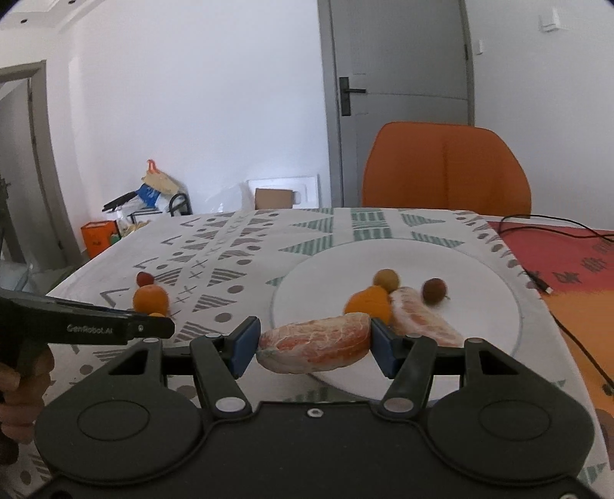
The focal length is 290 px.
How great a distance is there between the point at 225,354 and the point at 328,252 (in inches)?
8.27

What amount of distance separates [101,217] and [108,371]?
270.2 cm

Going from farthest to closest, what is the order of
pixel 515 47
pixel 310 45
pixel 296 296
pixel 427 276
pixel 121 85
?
pixel 121 85 > pixel 310 45 > pixel 515 47 > pixel 427 276 > pixel 296 296

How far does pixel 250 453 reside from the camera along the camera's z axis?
42 millimetres

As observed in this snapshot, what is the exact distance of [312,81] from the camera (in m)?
1.41

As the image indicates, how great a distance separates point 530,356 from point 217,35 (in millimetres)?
1986

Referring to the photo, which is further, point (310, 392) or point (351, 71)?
point (351, 71)

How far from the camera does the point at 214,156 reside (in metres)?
1.69

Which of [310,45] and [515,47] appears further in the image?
[310,45]

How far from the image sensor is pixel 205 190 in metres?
1.80

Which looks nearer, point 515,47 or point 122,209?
point 515,47

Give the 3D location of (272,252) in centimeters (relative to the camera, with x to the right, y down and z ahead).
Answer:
(-5.7, -0.2, 37.4)

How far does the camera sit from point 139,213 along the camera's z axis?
174.1 centimetres

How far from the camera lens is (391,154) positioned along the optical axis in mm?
669

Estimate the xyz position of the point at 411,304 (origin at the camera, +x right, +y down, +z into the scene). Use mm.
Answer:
(81, 42, 230)

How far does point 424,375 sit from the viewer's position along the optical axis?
2.66 inches

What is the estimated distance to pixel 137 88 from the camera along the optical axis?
149.7 cm

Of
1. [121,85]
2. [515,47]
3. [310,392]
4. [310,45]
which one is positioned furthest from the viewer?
[121,85]

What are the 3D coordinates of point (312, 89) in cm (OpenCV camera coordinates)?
(-1.6, -92.7, 143.4)

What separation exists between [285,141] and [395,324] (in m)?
1.57

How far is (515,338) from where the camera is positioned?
157 mm

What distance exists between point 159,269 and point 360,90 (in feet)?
4.83

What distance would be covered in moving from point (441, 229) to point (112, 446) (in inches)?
17.32
